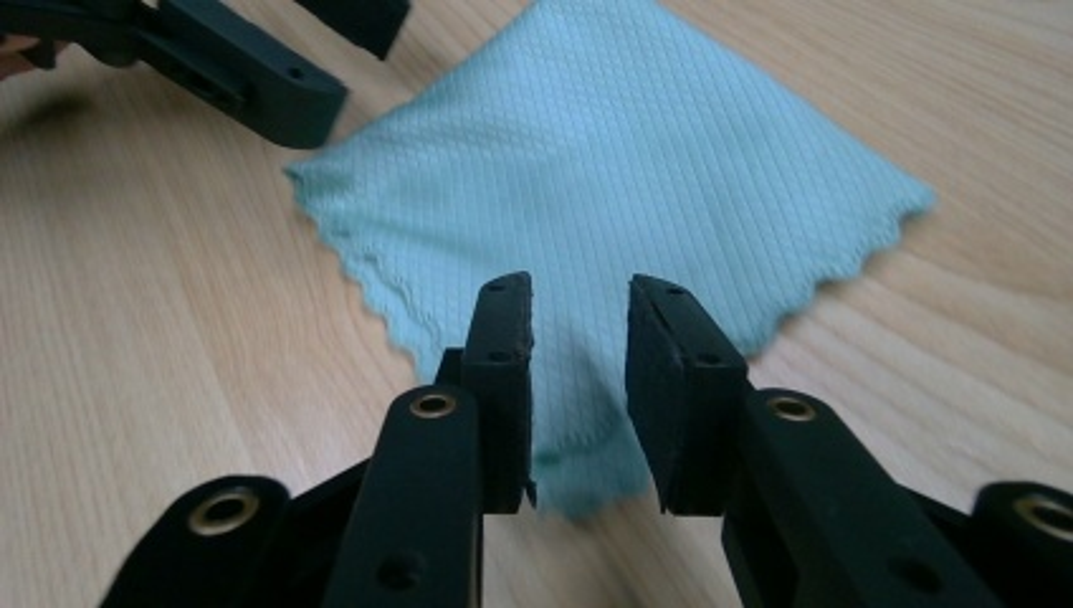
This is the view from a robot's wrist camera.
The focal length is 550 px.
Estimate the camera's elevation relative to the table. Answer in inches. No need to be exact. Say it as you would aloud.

Five inches.

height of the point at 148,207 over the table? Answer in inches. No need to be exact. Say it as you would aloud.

Zero inches.

